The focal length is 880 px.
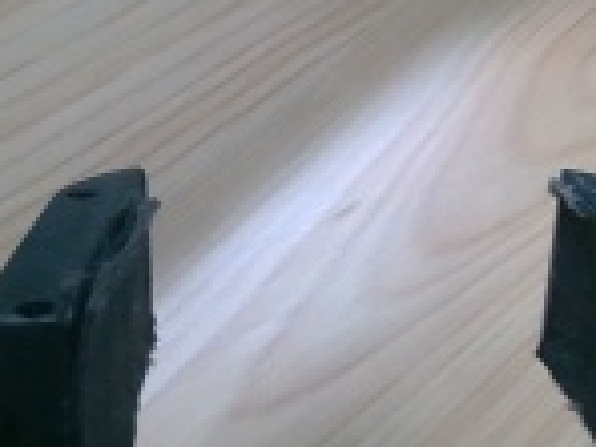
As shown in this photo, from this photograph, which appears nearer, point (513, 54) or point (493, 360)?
point (493, 360)

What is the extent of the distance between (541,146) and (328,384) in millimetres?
68

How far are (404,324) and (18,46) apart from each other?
10.0 cm

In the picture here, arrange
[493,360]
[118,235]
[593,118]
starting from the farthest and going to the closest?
1. [593,118]
2. [493,360]
3. [118,235]

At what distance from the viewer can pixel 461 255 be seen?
0.163 m

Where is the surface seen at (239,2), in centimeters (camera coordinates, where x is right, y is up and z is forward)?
(-1.3, 5.0, 19.4)

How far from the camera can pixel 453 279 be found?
0.525ft

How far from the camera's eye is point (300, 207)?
16.6 cm

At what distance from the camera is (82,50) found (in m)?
0.183

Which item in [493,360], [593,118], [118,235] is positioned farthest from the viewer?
[593,118]

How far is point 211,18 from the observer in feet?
0.626

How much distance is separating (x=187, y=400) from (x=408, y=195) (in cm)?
5.8

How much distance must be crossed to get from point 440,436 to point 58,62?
10.7 centimetres

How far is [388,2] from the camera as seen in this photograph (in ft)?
0.646

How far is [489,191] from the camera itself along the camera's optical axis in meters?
0.171

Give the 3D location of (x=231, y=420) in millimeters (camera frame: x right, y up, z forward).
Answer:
(-11, -32, 144)

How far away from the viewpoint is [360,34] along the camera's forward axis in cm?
19.1

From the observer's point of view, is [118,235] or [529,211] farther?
[529,211]

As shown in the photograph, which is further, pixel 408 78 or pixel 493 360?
pixel 408 78

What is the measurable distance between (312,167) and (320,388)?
45mm

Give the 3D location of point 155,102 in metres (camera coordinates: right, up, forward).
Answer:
(-0.029, 0.025, 0.177)

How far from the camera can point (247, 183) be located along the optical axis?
0.553 feet
